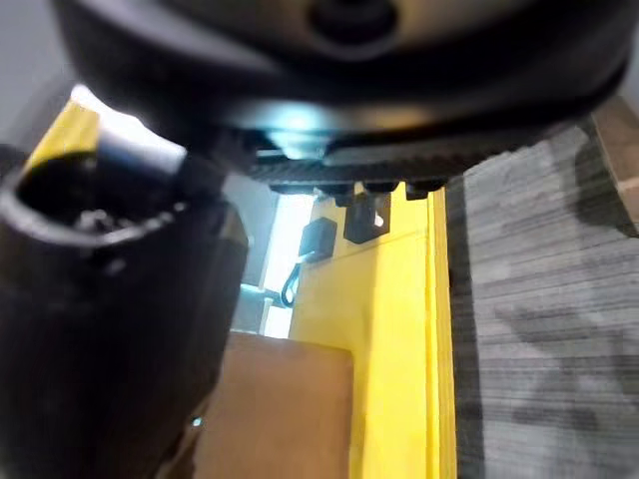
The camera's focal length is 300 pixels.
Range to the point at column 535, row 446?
55.2 cm
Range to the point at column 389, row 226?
71.4 cm
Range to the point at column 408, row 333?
58.8 cm
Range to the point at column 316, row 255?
89.8 cm
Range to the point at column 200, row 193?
6.2 cm
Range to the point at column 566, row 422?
53.1 cm
